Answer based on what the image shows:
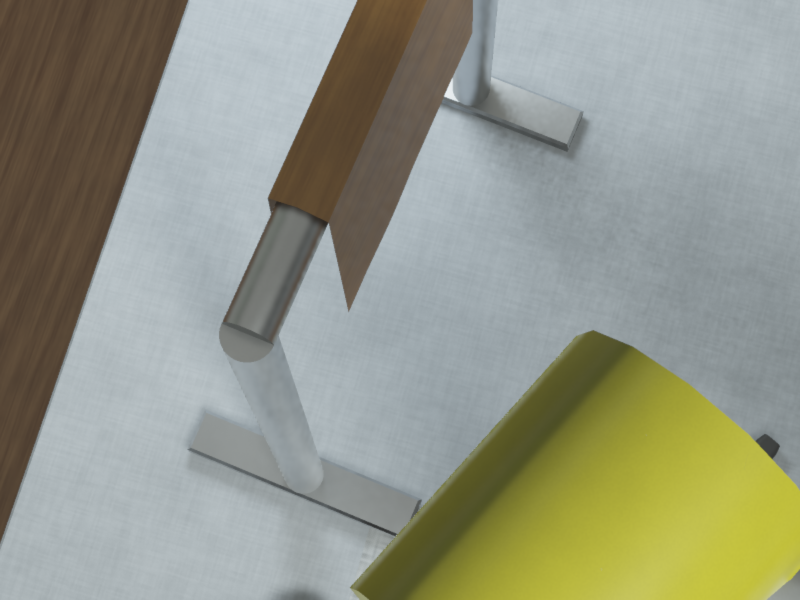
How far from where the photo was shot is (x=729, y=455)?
55.0cm

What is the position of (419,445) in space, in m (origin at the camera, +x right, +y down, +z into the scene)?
(0.013, 0.099, 1.307)

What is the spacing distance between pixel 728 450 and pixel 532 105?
82.2cm

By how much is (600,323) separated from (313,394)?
20.5cm

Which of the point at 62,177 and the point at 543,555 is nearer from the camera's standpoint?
the point at 543,555

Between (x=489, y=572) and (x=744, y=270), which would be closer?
(x=489, y=572)

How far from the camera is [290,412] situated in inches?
40.29

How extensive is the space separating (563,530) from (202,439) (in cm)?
77.4

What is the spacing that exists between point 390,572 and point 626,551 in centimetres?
7.1

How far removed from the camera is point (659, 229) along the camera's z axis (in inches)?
52.84

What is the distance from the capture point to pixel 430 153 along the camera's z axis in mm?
1358

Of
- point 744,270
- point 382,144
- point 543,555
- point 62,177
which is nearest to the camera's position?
point 543,555

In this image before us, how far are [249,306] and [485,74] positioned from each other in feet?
1.552

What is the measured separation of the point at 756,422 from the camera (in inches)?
51.50

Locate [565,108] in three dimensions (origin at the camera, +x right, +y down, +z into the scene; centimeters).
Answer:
(11.7, -13.5, 135.1)

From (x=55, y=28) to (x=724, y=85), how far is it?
1.156 m

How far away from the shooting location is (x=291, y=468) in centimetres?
118.3

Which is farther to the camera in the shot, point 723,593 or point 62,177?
point 62,177

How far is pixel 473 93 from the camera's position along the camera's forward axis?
52.31 inches

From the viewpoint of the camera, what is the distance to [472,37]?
122.8 cm

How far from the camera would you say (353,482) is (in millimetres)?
1289

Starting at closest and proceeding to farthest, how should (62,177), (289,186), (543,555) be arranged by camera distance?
(543,555), (289,186), (62,177)

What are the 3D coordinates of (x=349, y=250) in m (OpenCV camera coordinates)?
(-0.026, -0.025, 0.970)
